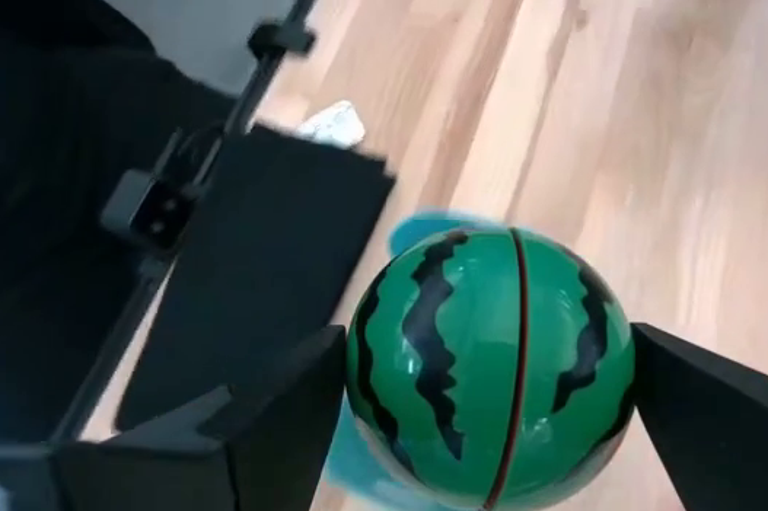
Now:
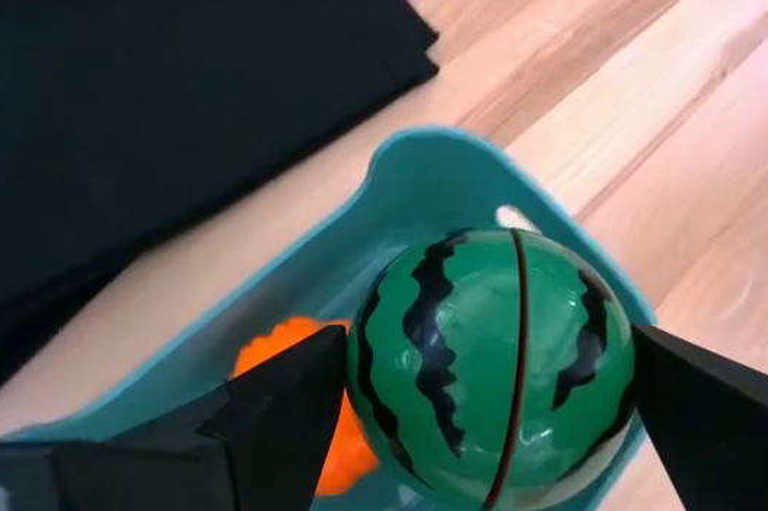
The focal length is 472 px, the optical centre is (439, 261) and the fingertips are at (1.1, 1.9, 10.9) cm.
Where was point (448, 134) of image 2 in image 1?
[414, 222]
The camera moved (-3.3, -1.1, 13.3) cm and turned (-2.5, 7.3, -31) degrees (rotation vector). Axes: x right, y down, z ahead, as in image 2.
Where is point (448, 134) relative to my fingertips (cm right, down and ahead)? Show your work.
Same point in image 1: (414, 222)
Lens distortion: small
Without the rotation = (414, 222) rotated by (2.5, -7.3, 31) degrees = (385, 178)
Parallax in x = 385 - 448 = -63 px
Pixels from centre = 385 - 439 = -54 px
Depth = (focal length * move right - pixels from centre * move ahead) / parallax = (472 * (-3.3) - (-54) * 13.3) / (-63) = (-1557.6 - (-718.2)) / (-63) = -839.4 / (-63) = 13.3 cm
Right of the camera = (x - centre x) * depth / focal length = (448 - 439) * 13.3 / 472 = 0.3 cm
Down from the camera = (y - centre y) * depth / focal length = (134 - 261) * 13.3 / 472 = -3.6 cm
From the fingertips = (right, down, depth) - fingertips = (0.3, -3.6, 13.3) - (1.1, 1.9, 10.9) = (-0.8, -5.5, 2.4) cm
Is that point where the fingertips would close? no
